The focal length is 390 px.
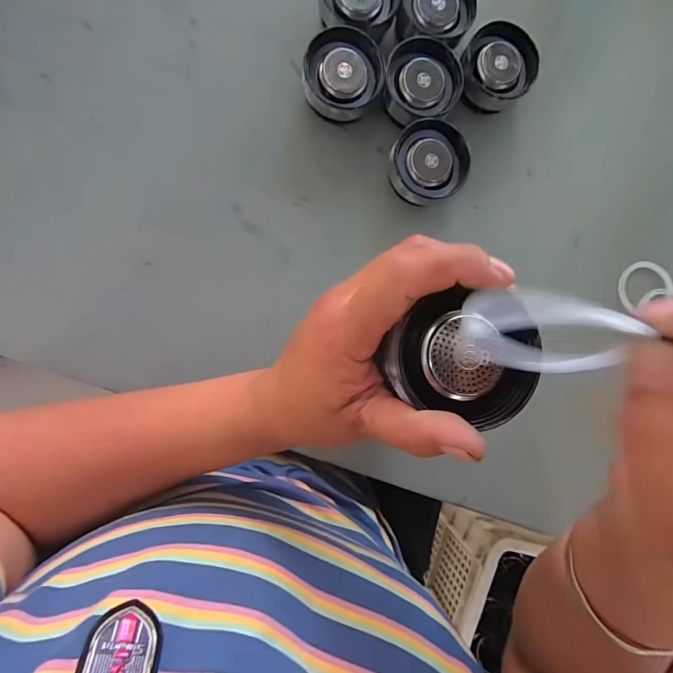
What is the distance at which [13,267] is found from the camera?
0.311 meters

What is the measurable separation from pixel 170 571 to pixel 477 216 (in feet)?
1.193

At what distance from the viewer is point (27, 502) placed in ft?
0.753

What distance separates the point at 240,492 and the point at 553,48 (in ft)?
1.624

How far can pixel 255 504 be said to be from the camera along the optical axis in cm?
28.8

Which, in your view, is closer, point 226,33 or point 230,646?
point 230,646

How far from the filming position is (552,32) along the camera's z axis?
14.80 inches

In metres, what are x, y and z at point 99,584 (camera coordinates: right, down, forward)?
(-0.110, 0.116, 0.180)

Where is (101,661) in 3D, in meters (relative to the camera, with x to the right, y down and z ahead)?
(-0.089, 0.123, 0.147)

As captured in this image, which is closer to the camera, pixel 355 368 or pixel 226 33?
pixel 355 368

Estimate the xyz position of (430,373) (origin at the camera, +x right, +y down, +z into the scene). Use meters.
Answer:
(0.043, 0.017, 0.175)

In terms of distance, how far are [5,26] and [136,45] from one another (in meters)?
0.101

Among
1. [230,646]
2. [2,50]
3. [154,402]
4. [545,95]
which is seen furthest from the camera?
[545,95]

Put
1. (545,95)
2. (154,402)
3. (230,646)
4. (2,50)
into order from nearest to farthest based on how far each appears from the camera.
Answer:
(230,646) → (154,402) → (2,50) → (545,95)

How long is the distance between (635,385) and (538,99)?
14.61 inches

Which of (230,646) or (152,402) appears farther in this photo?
(152,402)

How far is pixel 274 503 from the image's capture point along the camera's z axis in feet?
0.977

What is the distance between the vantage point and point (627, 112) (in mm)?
387

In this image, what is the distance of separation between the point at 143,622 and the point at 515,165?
44.2cm

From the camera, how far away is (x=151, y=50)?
0.334 m

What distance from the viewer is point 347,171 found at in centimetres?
34.7

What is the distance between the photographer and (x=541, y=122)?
379 millimetres

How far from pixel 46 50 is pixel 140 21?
0.262 ft
